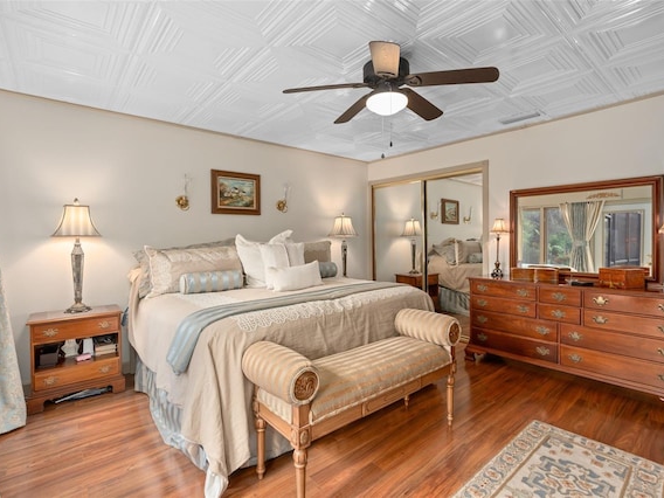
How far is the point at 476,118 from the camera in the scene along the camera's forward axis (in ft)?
11.4

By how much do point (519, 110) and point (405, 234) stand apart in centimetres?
229

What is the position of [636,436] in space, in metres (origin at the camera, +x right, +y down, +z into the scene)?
(1.98, 1.22, 2.16)

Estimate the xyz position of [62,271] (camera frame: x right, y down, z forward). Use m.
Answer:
(-2.38, 0.20, 3.12)

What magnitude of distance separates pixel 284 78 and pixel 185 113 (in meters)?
1.30

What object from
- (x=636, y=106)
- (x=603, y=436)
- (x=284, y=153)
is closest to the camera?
(x=603, y=436)

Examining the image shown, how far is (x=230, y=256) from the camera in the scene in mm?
3376

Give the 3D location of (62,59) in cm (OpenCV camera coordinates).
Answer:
(-182, -128, 239)

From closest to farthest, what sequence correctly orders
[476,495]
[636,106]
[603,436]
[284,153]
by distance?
[476,495]
[603,436]
[636,106]
[284,153]

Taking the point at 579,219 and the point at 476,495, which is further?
the point at 579,219

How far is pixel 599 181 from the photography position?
3.16m

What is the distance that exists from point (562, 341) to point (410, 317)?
1.50 meters

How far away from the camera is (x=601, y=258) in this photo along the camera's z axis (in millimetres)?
3134

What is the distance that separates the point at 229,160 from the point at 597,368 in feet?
13.7

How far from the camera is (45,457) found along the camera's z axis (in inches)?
83.5

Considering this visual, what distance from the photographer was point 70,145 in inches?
123

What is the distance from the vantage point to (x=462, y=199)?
441 cm

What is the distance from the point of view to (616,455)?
1977mm

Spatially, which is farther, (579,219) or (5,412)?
(579,219)

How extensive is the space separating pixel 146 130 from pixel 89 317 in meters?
1.87

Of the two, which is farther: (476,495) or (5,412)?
(5,412)

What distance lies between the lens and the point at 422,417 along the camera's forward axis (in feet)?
8.16

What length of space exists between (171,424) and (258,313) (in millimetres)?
962
